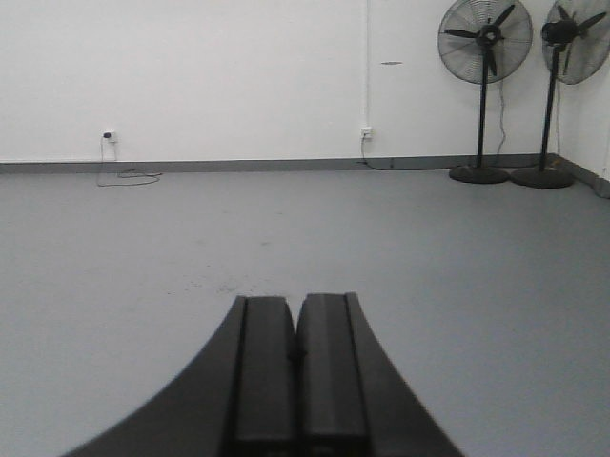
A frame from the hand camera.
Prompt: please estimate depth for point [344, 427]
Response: 0.093 m

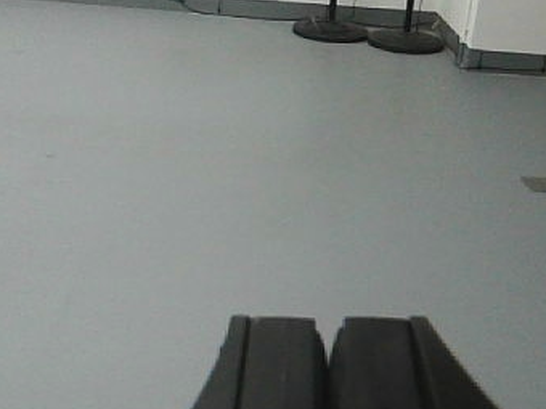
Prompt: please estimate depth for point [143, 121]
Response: 2.737 m

